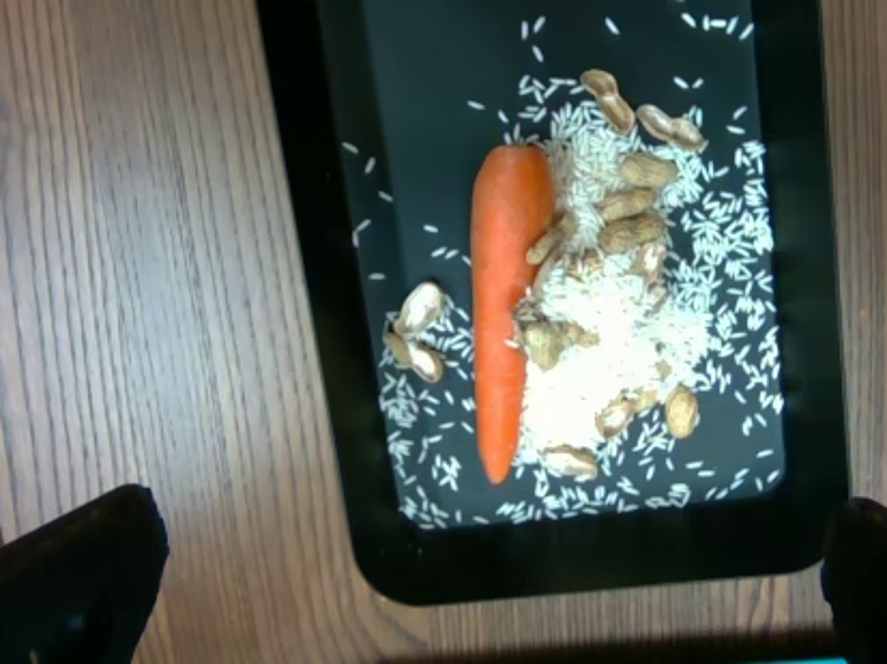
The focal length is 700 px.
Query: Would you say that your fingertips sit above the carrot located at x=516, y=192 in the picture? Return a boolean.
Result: False
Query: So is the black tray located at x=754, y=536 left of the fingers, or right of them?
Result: Right
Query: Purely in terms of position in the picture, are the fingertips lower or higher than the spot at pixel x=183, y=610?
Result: Higher
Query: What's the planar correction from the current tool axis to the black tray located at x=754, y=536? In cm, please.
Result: Right by 11.0 centimeters, down by 15.5 centimeters
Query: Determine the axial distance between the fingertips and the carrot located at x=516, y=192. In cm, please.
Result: 17.2 centimeters
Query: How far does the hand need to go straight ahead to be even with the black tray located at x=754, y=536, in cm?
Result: 14.7 centimeters
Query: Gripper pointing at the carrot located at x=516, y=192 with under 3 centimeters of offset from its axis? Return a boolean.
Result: True
